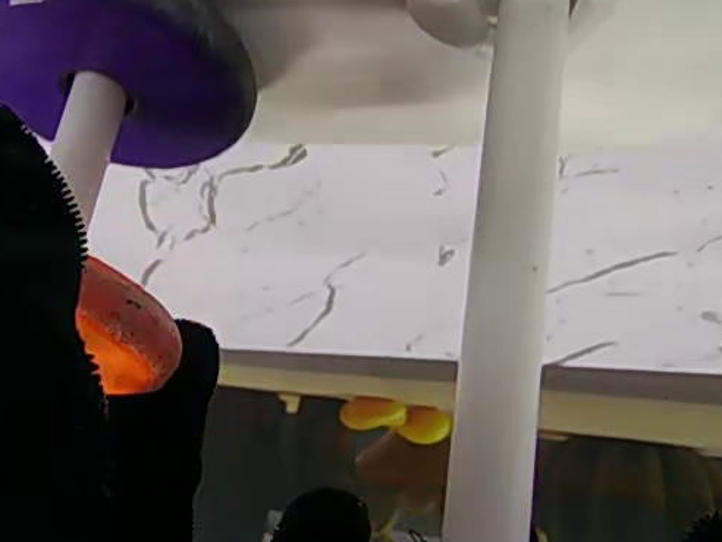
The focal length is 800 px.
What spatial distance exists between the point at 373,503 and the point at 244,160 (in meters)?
0.448

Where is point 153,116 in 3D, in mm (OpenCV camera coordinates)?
(-39, -28, 145)

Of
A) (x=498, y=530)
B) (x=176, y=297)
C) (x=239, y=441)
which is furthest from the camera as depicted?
(x=239, y=441)

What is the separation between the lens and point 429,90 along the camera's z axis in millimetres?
150

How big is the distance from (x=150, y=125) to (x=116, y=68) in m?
0.016

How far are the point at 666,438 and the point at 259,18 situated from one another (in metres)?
0.537

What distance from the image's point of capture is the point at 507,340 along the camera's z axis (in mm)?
104

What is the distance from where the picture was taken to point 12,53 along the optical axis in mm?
134

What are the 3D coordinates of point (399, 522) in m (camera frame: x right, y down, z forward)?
(0.028, 0.197, 0.632)

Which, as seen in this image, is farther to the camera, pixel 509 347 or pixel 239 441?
pixel 239 441

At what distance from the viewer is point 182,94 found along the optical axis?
137mm

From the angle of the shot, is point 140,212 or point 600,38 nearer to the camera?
point 600,38

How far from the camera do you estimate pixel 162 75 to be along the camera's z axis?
0.439 ft

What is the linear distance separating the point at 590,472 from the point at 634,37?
52.1cm

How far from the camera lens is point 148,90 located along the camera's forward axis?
0.138 metres

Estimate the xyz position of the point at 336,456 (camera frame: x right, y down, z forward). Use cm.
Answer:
(-2.3, 15.6, 67.5)

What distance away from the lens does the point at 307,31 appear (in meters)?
0.138

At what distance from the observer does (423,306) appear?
34.9 centimetres

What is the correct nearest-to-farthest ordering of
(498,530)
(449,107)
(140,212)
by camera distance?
(498,530)
(449,107)
(140,212)

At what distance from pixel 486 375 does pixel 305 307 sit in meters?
0.276

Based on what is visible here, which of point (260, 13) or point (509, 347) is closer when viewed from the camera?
point (509, 347)

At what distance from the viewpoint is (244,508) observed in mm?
692

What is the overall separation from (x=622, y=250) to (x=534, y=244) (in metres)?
0.175
